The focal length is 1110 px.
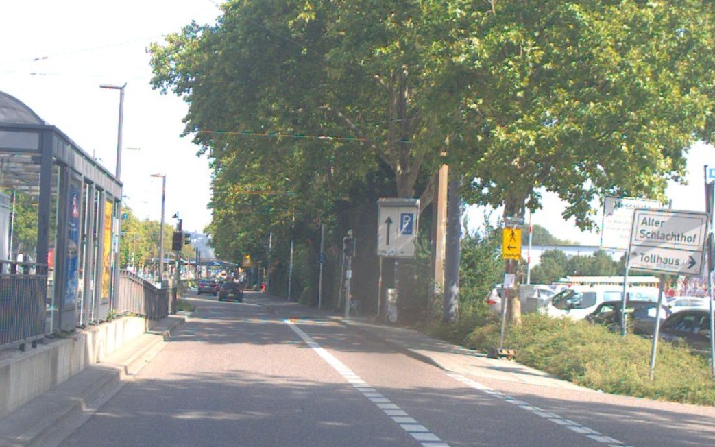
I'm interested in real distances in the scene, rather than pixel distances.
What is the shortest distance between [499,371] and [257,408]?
774cm

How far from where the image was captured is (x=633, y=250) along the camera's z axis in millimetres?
18958

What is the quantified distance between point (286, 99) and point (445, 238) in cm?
996

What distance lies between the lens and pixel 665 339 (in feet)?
68.9

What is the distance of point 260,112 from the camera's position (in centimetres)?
3719

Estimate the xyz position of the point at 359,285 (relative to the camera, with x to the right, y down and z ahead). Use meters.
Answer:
(0.08, 2.76, 51.53)

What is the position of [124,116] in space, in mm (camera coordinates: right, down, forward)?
(-4804, -2098, 22636)

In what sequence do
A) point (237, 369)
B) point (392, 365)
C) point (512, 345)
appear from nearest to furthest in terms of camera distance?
point (237, 369)
point (392, 365)
point (512, 345)

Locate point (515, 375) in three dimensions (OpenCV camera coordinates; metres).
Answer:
(2.64, 2.44, 18.83)

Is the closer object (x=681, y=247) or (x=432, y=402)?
(x=432, y=402)

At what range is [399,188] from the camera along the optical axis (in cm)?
4194

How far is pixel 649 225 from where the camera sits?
18888 millimetres

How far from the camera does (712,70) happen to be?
25.6 meters

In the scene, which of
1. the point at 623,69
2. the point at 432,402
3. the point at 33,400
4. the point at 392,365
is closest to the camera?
the point at 33,400

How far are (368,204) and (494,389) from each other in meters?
33.0

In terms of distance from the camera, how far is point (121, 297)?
73.3 feet

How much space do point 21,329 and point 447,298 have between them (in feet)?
75.7

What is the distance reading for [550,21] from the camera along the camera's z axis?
92.5 ft

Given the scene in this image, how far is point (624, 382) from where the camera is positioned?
18.2 meters

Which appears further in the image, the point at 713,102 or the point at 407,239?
the point at 407,239

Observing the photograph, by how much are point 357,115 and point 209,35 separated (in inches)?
372

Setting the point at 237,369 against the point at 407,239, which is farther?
the point at 407,239

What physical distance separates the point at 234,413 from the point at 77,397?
5.87 ft
